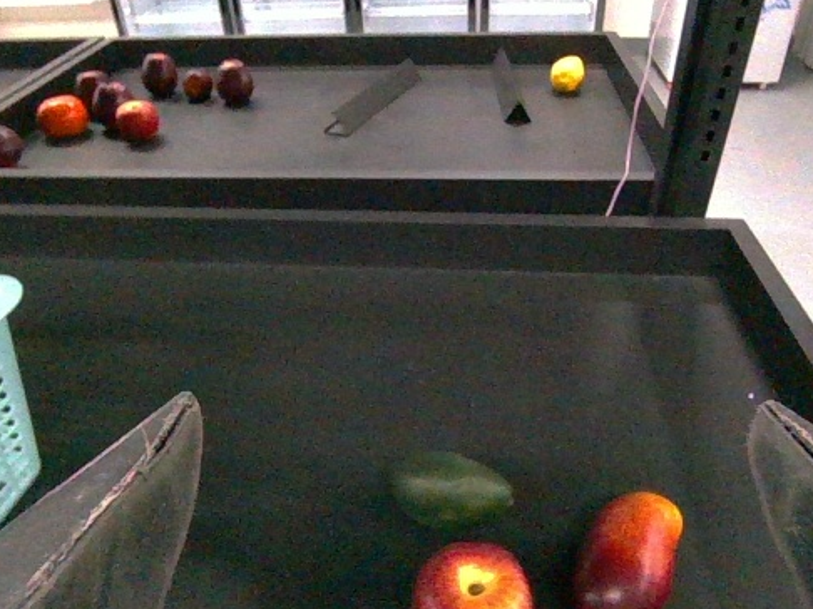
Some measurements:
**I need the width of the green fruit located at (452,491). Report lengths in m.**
0.060 meters

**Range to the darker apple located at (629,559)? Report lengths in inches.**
18.2 inches

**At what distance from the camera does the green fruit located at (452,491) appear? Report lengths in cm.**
51.8 centimeters

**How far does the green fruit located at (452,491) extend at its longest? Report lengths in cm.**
9.6 centimeters

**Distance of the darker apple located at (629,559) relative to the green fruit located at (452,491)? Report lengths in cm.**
13.7 centimeters

